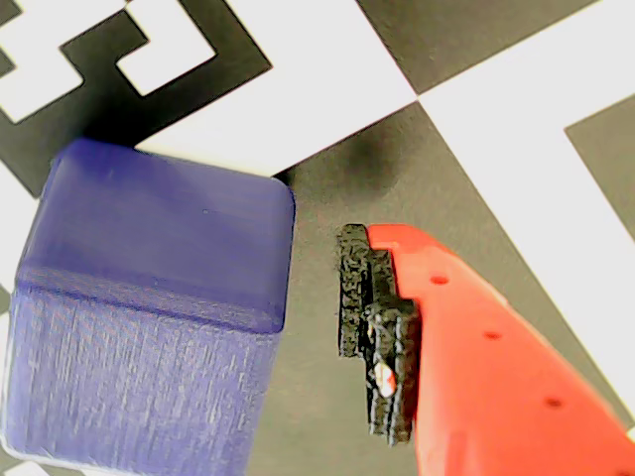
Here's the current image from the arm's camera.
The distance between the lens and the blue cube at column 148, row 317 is 95 mm.
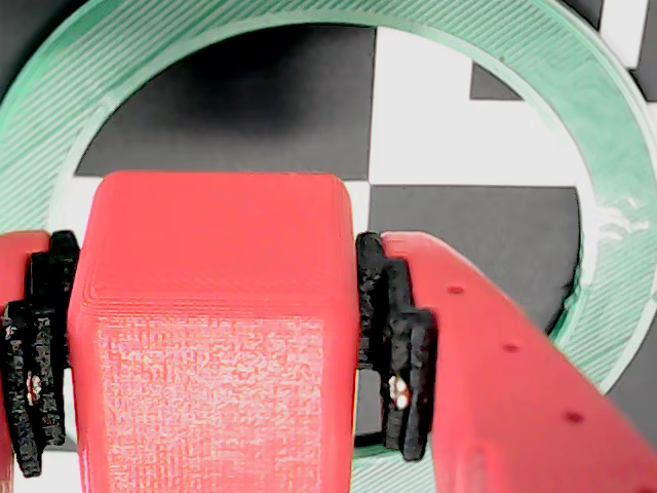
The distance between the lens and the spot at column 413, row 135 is 64 mm.
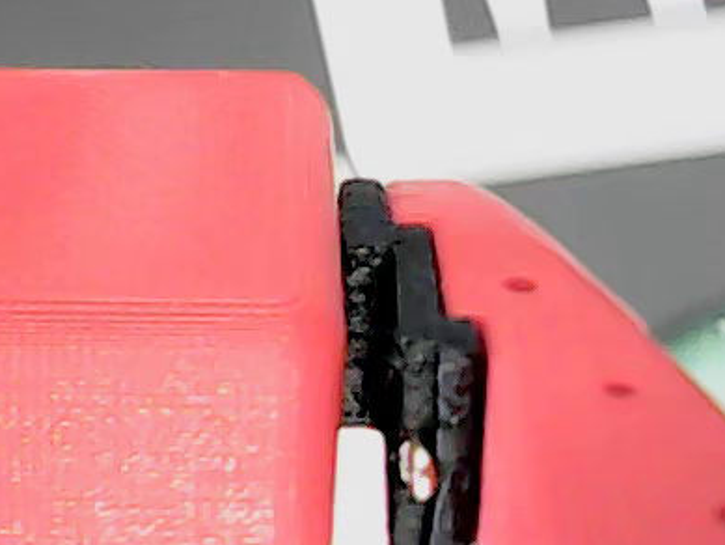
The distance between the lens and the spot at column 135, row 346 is 92 mm.
